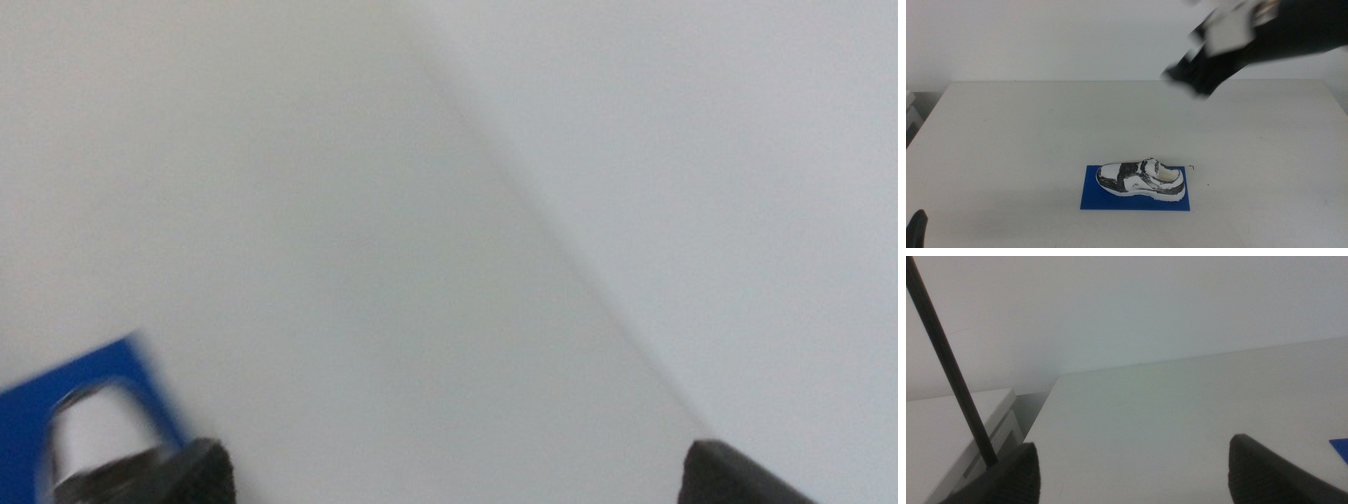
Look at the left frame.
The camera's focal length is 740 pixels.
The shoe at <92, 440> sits 12.1 in from the gripper's fingertips.
